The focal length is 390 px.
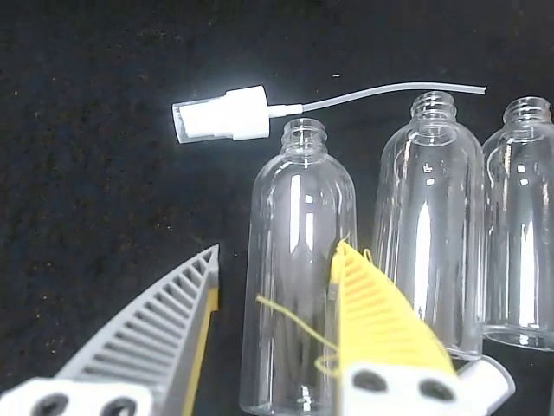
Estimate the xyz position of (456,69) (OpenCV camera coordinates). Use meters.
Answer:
(0.105, -0.074, 0.220)

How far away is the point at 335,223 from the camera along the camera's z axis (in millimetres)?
137

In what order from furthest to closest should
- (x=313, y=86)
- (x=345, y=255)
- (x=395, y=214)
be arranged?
(x=313, y=86) > (x=395, y=214) > (x=345, y=255)

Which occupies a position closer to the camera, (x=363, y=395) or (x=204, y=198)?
(x=363, y=395)

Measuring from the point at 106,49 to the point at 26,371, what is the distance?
15.2 cm

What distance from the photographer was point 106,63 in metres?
0.199

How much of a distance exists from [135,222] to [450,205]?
0.129 m

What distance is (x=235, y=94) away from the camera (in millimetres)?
182

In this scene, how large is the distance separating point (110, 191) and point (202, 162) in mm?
42

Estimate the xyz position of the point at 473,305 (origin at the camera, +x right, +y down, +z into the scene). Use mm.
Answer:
(74, 37, 143)

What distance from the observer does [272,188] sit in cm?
14.3

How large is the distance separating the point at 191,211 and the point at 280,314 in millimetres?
68

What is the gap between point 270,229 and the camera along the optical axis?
0.139 metres

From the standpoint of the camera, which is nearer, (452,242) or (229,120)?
(452,242)

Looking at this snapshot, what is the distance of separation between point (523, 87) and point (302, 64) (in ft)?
0.408

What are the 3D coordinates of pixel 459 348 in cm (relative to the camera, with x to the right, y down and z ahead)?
(6.5, 4.9, 13.5)

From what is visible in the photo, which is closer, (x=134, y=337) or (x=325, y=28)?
(x=134, y=337)

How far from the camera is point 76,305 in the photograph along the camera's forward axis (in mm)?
158

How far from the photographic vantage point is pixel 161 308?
0.102 meters

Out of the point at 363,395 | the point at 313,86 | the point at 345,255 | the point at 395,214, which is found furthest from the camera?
the point at 313,86

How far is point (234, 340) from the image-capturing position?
15.9 cm

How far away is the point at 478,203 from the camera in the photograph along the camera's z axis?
0.503ft

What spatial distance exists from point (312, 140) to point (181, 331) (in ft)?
0.271
